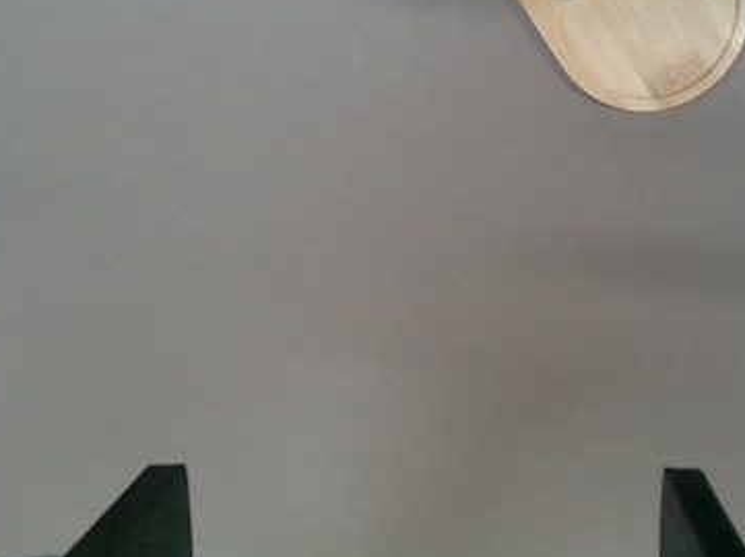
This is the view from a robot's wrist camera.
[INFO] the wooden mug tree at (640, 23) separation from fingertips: 44.0 cm.
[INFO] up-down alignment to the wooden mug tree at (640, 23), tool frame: Up: 15.7 cm.
